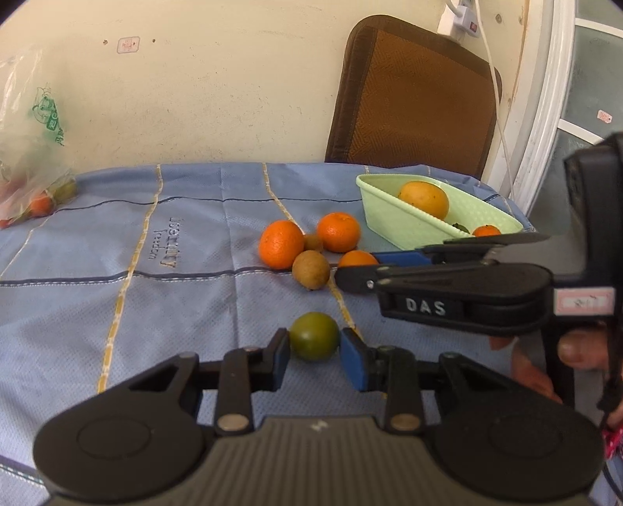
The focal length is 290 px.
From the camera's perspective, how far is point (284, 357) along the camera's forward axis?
0.126m

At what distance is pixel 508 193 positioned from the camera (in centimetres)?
57.5

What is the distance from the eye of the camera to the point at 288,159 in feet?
1.495

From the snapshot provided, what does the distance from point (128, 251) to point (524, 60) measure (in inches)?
32.32

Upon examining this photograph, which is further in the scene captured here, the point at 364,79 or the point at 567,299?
the point at 364,79

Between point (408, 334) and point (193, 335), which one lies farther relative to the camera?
point (408, 334)

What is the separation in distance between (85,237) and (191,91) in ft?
0.823

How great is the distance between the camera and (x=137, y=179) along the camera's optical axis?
14.16 inches

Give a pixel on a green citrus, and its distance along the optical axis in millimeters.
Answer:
(314, 335), 143 millimeters

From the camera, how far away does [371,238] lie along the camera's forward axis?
0.311 m

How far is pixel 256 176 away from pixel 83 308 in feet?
1.016

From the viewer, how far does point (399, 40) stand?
35.3cm

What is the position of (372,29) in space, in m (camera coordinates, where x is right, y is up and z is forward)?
(0.087, 0.336, 0.335)

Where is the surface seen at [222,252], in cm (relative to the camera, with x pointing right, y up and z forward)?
(-7.6, 0.1, 24.2)

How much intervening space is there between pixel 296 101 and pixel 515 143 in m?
0.505

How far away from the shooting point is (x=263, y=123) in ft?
1.344

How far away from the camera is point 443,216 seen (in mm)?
317

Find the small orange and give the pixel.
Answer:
(356, 258)
